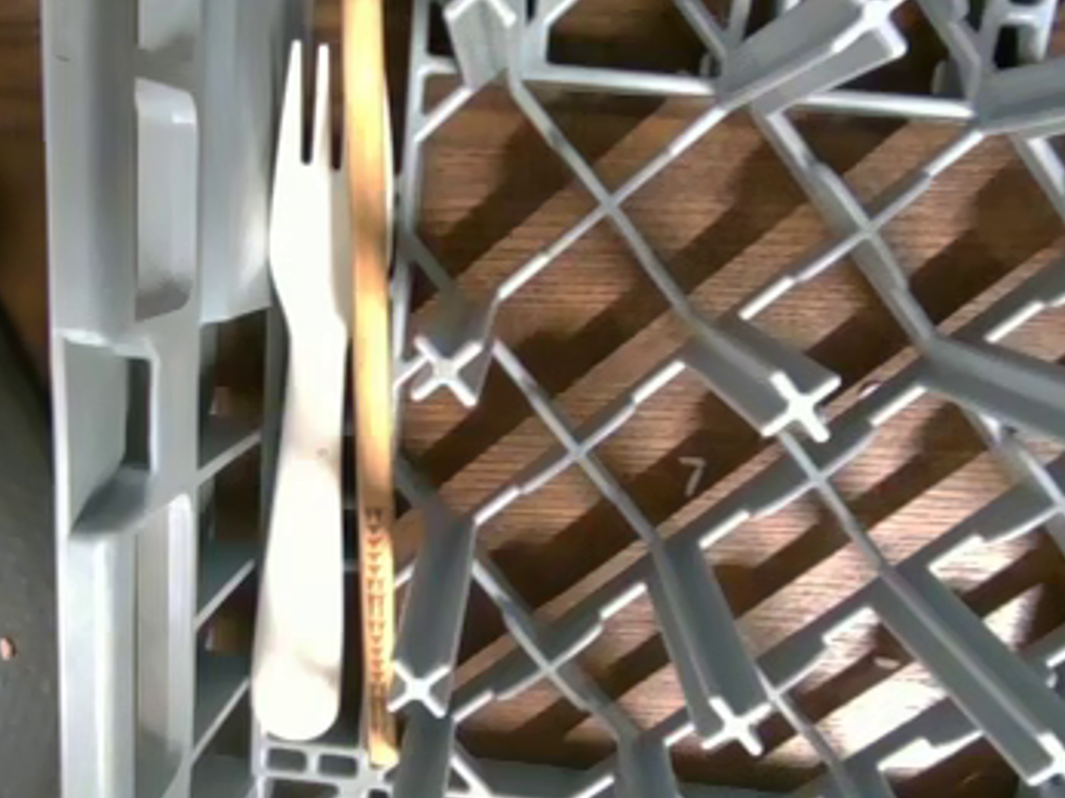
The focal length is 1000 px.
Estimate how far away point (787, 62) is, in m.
0.157
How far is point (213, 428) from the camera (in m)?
0.233
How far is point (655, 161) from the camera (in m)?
0.207
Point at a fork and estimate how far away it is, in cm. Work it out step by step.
Pixel: (299, 609)
Edge pixels: (294, 738), (322, 48)
Size in pixels = √((322 − 294)² + (738 − 48)²) = 691 px
Physical size ≈ 16.4 cm
Distance = focal length × physical size ÷ size in pixels = 1000 × 16.4 ÷ 691 = 23.7 cm
